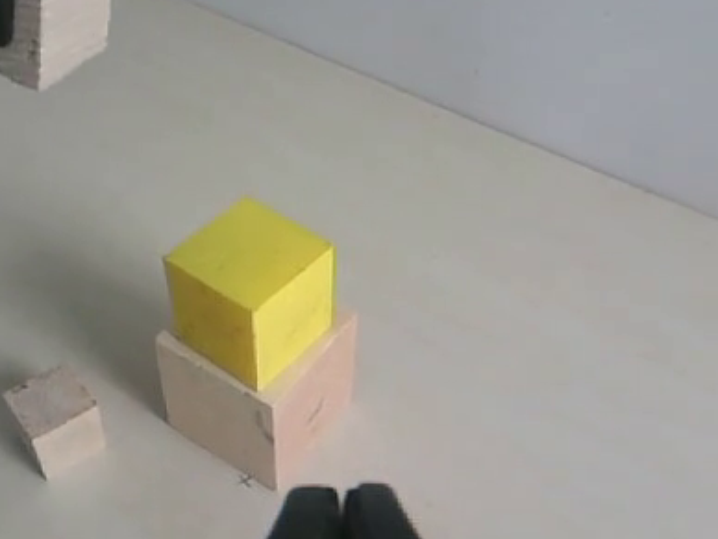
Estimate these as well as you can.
> Less than 400 millimeters from the camera: is that where the spot at (359,265) is? True or false?
False.
> Tell me which of the spot at (502,469) and the spot at (43,141) sits nearer to the lens.
The spot at (502,469).
> Depth to the spot at (52,471), please. Report lengths in mm. No need to be exact.
About 506 millimeters.
> Is the spot at (535,434) nearer the camera than the spot at (371,528), or is it the reverse?
The spot at (371,528).
> Is the camera more than 800 millimeters away from the spot at (628,391)? True or false?
False.
> I need the actual distance from the spot at (628,391) to the spot at (52,471), not the on-screen one. Report lengths in mm. No need to be exact.
About 348 millimeters.
